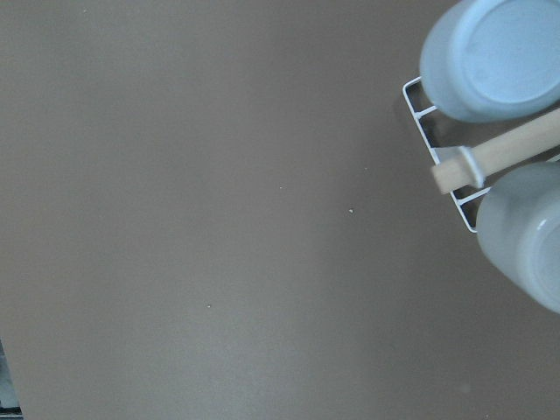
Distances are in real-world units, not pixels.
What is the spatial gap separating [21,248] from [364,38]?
44.8 cm

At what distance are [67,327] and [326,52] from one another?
42.2 cm

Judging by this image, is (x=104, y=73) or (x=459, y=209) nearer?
(x=459, y=209)

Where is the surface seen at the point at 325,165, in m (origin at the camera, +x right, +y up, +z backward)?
(0.040, 0.042, -0.363)

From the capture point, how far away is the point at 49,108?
0.442 meters

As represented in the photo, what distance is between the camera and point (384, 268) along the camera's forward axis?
1.186 ft

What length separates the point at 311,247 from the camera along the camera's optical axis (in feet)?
1.241

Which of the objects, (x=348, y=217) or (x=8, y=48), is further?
(x=8, y=48)

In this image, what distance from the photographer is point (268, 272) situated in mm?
395

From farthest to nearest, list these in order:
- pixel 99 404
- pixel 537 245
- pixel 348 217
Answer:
pixel 99 404 > pixel 348 217 > pixel 537 245

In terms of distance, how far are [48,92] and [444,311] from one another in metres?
0.457

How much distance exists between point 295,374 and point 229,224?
6.37 inches

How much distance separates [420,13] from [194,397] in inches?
17.00

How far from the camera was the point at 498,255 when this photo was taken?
8.72 inches

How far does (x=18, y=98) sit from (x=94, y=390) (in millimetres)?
349

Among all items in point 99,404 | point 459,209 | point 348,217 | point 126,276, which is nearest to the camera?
point 459,209

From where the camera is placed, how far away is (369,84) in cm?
34.2

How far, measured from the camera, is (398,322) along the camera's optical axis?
0.365 m

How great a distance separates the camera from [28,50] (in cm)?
43.9

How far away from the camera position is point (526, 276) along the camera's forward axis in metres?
0.192

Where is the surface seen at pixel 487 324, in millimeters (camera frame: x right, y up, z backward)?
(175, -94, -343)

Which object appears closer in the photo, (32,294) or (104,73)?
(104,73)

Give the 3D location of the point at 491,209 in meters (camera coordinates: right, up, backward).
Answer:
(0.122, 0.002, -0.235)
